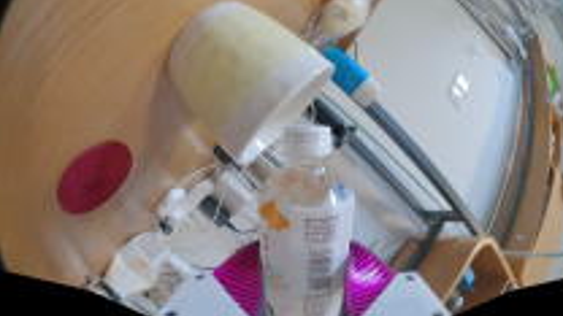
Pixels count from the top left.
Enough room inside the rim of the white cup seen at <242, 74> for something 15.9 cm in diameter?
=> nope
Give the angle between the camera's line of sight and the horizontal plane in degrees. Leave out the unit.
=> 3
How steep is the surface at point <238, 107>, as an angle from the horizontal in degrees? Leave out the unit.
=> 85
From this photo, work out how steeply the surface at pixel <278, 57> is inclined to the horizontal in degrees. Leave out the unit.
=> 87
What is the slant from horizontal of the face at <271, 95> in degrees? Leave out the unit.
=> 89
